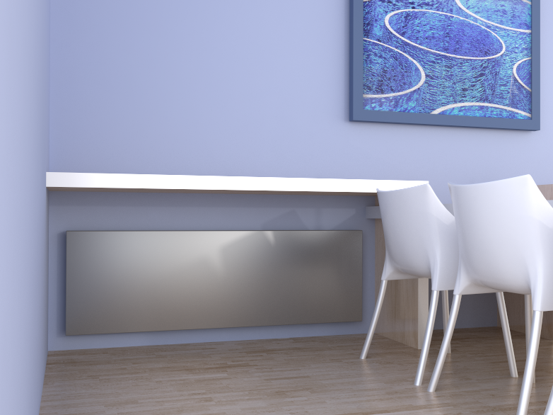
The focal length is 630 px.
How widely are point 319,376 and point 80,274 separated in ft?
4.12

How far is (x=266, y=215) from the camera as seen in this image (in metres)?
3.39

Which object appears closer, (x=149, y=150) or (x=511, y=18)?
(x=149, y=150)

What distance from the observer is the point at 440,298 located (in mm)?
3723

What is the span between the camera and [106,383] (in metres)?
2.44

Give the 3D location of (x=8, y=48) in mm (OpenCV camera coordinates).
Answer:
(-400, -236, 925)

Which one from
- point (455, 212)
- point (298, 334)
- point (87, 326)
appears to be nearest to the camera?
point (455, 212)

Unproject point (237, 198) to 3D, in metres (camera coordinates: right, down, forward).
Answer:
(-0.21, -0.05, 3.34)

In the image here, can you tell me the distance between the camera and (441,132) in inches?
147

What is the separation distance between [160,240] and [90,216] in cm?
36

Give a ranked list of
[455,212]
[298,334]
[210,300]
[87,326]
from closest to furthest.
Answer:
1. [455,212]
2. [87,326]
3. [210,300]
4. [298,334]

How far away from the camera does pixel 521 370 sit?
2.73m

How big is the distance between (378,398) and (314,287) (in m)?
1.15

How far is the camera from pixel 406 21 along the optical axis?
360cm

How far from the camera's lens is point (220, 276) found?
10.6ft

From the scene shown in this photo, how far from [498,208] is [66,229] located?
2.02 meters

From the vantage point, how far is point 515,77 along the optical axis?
3.83 meters

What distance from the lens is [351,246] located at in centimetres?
346

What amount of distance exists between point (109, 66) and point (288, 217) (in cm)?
122

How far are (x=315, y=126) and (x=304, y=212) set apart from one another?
19.0 inches

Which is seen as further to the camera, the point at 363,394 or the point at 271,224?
the point at 271,224

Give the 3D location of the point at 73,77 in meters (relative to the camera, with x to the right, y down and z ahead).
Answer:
(-1.00, -0.64, 3.08)

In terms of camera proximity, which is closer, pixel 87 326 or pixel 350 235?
pixel 87 326
